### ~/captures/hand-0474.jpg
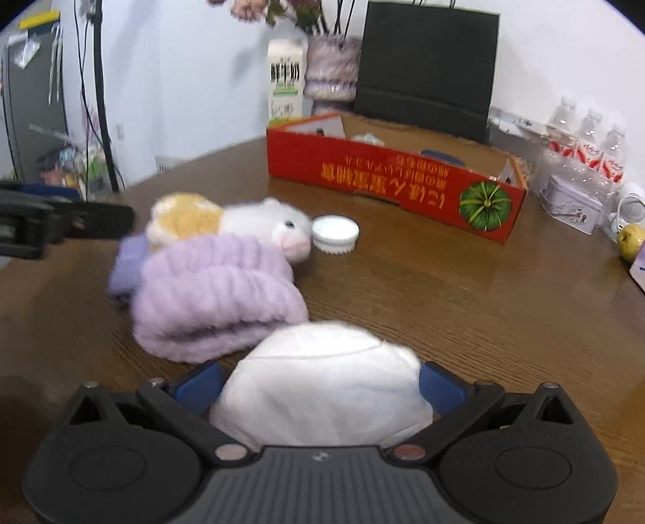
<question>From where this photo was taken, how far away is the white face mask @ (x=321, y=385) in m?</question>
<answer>0.110 m</answer>
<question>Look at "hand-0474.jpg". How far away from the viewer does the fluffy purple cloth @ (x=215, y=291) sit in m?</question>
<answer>0.143 m</answer>
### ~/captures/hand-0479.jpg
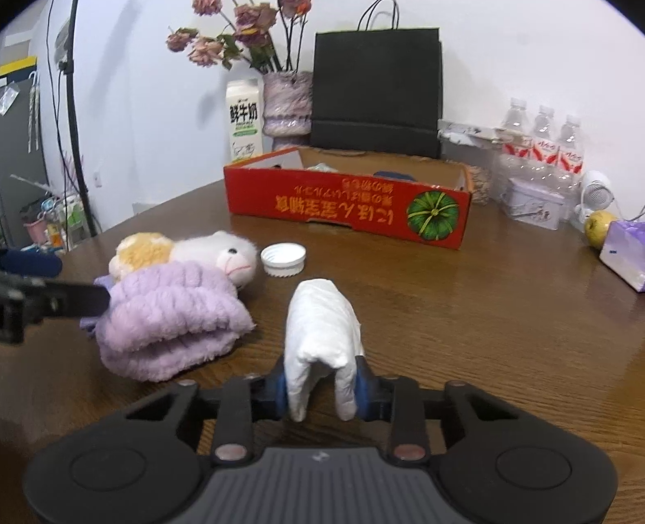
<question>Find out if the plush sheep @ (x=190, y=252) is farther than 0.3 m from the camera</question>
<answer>no</answer>
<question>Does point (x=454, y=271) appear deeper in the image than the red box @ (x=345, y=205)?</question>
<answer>no</answer>
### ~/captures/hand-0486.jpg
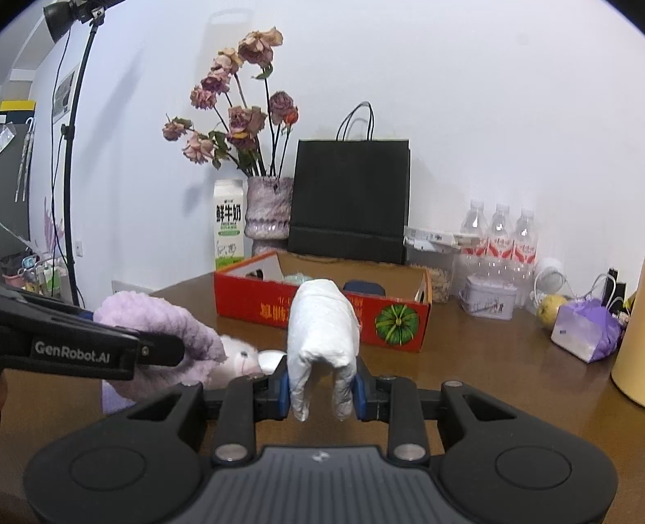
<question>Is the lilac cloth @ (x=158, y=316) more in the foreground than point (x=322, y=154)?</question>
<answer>yes</answer>
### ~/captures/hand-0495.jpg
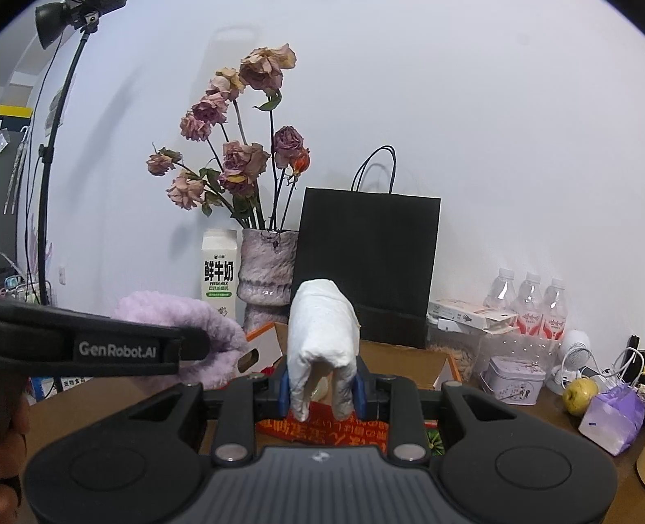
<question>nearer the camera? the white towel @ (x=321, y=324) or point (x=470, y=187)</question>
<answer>the white towel @ (x=321, y=324)</answer>
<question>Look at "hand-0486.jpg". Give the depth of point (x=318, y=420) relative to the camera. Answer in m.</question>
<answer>0.247 m</answer>
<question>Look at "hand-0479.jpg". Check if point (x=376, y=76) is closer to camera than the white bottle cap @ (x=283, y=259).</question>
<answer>no</answer>
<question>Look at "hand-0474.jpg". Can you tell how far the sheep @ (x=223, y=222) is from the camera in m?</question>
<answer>0.192 m</answer>
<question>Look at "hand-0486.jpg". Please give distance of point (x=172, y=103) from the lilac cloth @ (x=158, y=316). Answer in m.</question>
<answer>1.052 m</answer>
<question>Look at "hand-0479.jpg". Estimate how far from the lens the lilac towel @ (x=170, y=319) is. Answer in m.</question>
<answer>0.152 m</answer>
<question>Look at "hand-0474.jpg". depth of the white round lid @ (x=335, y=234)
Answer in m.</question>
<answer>0.259 m</answer>
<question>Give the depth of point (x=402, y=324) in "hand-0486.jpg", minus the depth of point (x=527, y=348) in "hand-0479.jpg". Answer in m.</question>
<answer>0.194 m</answer>
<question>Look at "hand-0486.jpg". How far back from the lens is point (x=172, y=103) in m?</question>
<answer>0.891 m</answer>
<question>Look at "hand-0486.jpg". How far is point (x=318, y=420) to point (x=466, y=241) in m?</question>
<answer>0.438 m</answer>
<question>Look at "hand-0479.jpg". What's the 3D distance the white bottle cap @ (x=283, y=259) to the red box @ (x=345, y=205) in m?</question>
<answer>0.126 m</answer>
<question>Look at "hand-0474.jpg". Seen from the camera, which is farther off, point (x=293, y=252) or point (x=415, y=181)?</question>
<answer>point (x=415, y=181)</answer>
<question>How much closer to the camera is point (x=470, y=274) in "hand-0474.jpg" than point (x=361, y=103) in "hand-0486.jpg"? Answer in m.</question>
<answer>0.429 m</answer>
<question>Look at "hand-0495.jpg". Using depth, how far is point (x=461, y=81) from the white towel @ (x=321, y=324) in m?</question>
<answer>0.675 m</answer>
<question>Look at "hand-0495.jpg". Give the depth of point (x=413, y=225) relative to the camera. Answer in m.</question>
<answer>0.487 m</answer>
